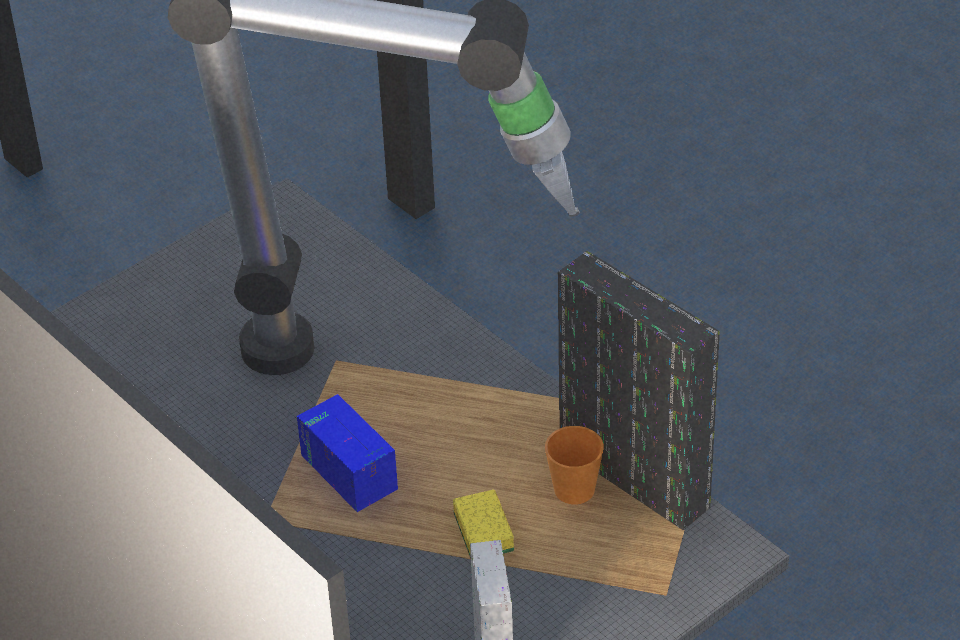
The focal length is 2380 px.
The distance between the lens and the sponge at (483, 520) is 9.9ft.
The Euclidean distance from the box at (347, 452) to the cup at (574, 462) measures 1.0ft.
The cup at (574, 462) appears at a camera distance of 10.2ft.
